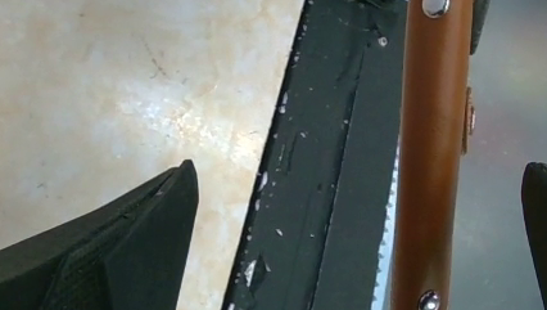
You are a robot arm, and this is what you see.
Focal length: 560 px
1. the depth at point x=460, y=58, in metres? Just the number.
0.127
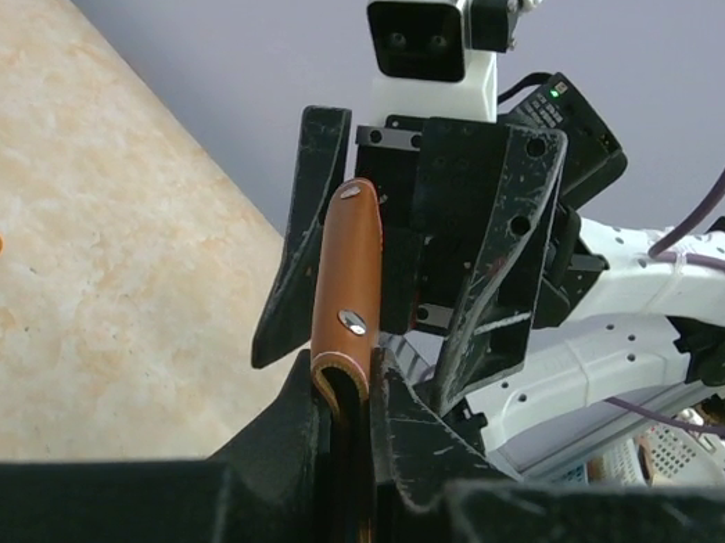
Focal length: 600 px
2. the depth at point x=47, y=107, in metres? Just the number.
0.621
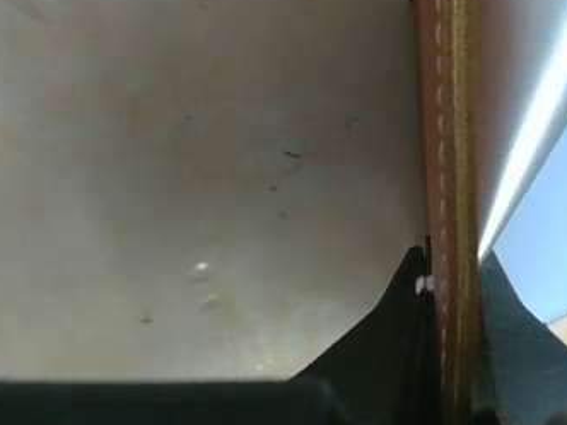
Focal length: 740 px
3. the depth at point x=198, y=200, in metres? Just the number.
0.140
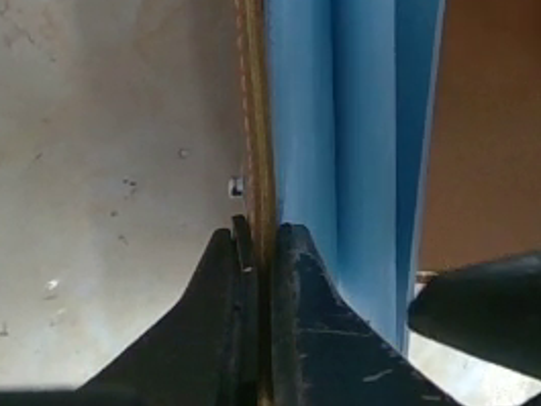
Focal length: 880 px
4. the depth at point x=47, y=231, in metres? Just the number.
0.181
